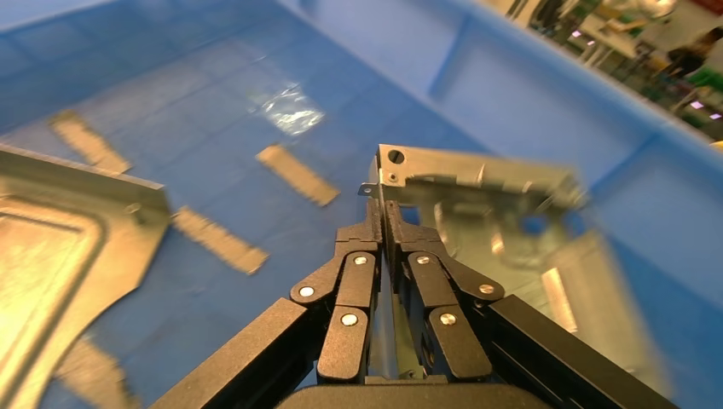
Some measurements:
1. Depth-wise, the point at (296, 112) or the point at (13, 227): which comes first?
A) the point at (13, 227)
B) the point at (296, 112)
A
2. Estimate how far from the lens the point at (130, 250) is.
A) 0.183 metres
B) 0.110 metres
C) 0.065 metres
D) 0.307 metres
A
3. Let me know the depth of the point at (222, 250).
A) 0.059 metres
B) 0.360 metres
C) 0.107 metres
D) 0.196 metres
D
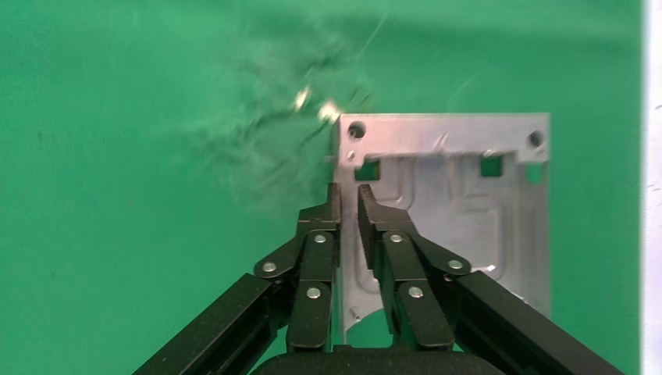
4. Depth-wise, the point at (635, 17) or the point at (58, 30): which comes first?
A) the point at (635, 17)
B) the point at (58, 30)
B
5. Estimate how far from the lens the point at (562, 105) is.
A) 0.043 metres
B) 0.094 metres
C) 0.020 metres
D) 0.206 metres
D
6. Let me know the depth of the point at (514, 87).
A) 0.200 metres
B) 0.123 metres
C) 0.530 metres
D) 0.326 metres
A
